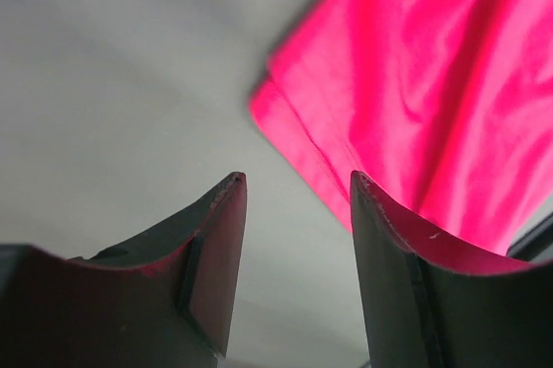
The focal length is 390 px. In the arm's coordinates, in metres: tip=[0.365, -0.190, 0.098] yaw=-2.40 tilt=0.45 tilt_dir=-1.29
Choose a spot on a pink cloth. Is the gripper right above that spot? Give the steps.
Pink cloth: pixel (441, 74)
Going straight down, the gripper lands at: (269, 104)
Offset right in the image ≈ 0.104 m
Offset up in the image ≈ 0.009 m
Image right, in the arm's axes = (cos(yaw), sin(yaw)) = (cos(-2.40), sin(-2.40)) = (-0.737, -0.675)
Image up, in the arm's axes = (-sin(yaw), cos(yaw)) = (0.675, -0.737)
Move = offset right * image right + offset up * image up = 0.104 * (-0.737, -0.675) + 0.009 * (0.675, -0.737) = (-0.071, -0.077) m
New position = tip + move = (0.365, -0.190) + (-0.071, -0.077) = (0.294, -0.267) m
Distance to move = sqrt((-0.071)^2 + (-0.077)^2) = 0.105 m
Lined up (within 0.02 m)? 0.105 >= 0.02, so no
